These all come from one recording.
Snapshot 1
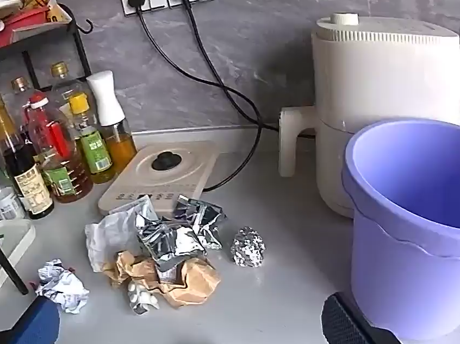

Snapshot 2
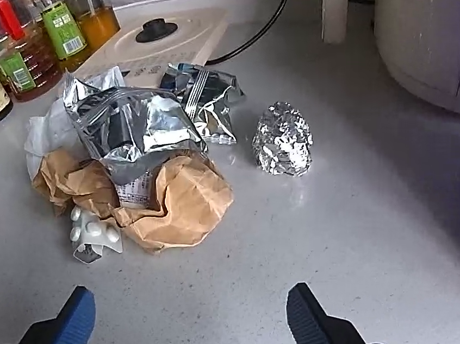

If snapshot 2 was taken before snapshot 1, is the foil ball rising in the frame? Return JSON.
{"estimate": "no"}
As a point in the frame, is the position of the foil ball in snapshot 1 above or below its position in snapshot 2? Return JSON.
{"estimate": "below"}
